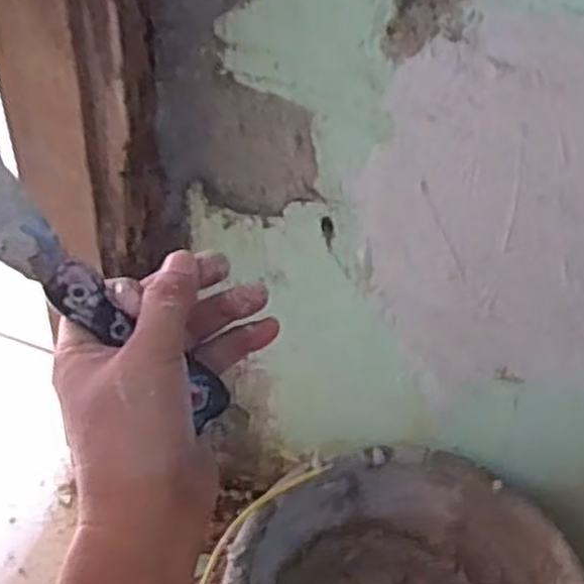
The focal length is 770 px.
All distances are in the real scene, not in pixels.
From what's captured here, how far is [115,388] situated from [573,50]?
12.59 inches

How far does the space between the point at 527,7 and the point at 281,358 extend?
1.172 ft

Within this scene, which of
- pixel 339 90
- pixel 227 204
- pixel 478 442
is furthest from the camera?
pixel 478 442

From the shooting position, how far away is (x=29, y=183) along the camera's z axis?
588 millimetres

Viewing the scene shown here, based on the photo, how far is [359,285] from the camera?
620 millimetres

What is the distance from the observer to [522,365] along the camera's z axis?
0.612 meters

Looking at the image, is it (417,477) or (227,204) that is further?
(417,477)

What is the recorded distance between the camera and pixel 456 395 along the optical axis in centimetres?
65.6

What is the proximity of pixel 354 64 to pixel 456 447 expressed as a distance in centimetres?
35.9

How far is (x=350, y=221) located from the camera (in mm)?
588

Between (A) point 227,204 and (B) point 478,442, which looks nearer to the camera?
(A) point 227,204

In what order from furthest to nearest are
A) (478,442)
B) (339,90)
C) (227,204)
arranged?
(478,442)
(227,204)
(339,90)

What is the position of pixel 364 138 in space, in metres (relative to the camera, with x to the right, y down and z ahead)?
(0.048, -0.097, 0.537)

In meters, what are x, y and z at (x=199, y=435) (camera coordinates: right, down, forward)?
(-0.042, 0.066, 0.345)

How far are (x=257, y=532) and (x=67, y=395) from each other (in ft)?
1.120

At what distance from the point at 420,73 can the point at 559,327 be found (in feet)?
0.693

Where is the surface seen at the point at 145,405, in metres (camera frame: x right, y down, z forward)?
(-0.061, 0.049, 0.317)

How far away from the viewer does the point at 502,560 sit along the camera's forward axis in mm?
683

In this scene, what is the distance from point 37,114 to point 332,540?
0.455 m

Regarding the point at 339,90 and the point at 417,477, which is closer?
the point at 339,90

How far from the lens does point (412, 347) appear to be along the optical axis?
0.643 m

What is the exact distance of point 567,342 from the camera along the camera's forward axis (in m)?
0.579

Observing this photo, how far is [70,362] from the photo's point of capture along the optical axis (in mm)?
343
